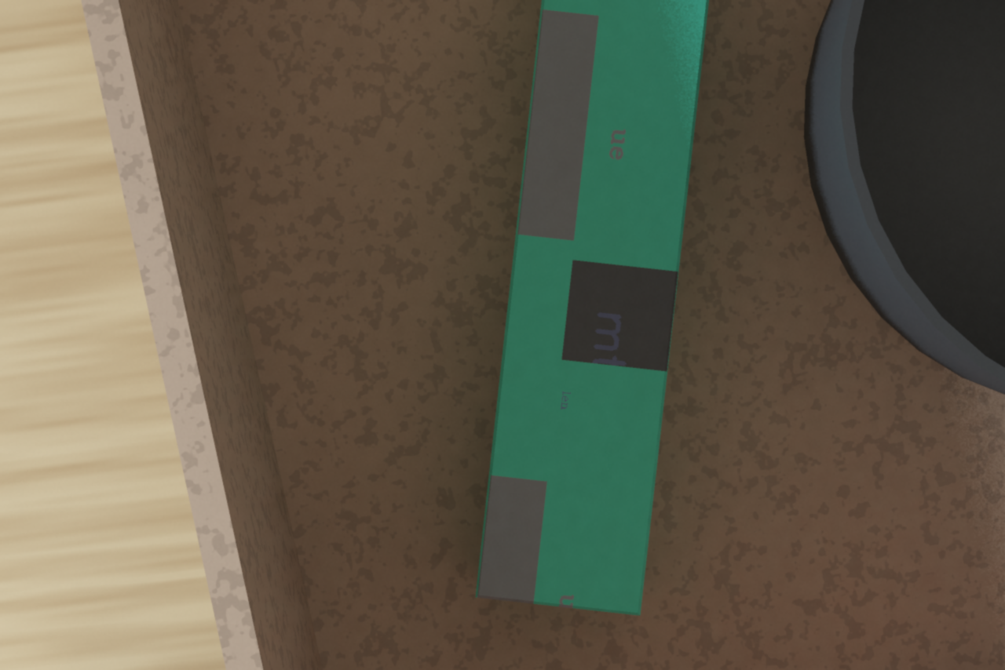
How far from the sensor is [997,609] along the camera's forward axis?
0.665 m

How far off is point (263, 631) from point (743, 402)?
0.171 metres

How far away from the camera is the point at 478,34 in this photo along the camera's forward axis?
0.665 meters

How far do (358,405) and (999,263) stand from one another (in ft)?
0.615

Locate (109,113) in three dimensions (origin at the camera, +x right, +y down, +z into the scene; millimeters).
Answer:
(-93, -53, 549)

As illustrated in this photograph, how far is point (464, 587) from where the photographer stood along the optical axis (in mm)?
667

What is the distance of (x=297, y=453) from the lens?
66.7cm

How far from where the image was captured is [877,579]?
665mm

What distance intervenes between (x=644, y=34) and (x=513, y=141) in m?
0.058

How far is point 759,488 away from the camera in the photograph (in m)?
0.665

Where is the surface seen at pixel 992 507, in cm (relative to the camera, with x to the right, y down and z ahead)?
(14.0, 5.0, 66.5)

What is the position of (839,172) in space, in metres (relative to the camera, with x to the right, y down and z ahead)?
(0.086, -0.041, 0.589)

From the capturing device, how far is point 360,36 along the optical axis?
0.665 m

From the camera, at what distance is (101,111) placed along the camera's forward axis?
669 mm

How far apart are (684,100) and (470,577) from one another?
0.151m

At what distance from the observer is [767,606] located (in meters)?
0.666

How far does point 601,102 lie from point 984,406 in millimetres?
144

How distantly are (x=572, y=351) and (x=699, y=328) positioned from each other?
0.053 meters
